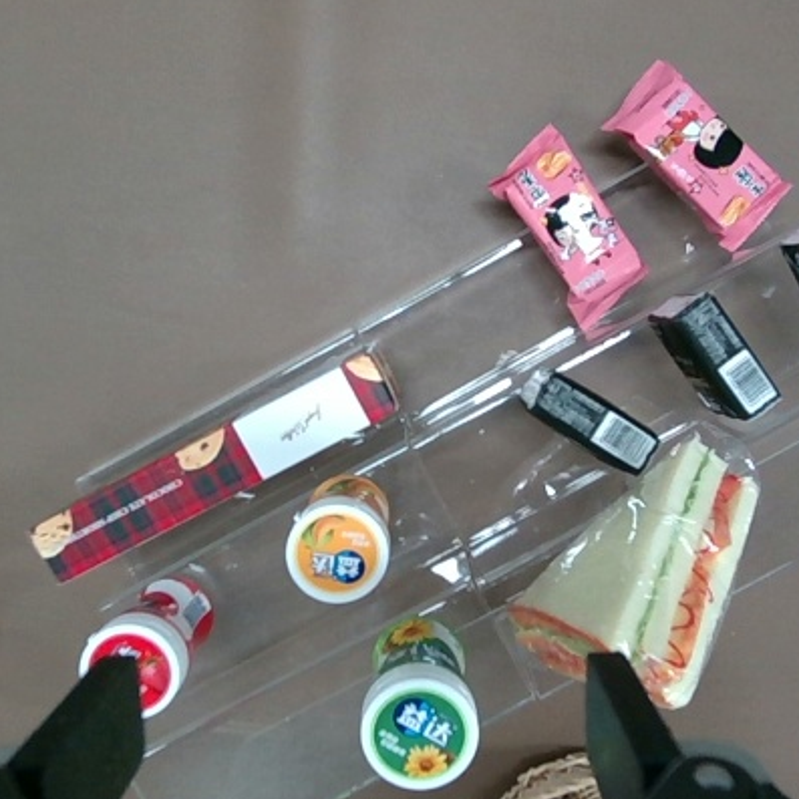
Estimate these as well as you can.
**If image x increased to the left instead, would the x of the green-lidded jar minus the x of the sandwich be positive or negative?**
positive

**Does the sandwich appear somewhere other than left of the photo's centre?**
yes

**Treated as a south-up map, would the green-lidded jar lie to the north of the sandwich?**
yes

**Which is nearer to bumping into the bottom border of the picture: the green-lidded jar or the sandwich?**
the green-lidded jar

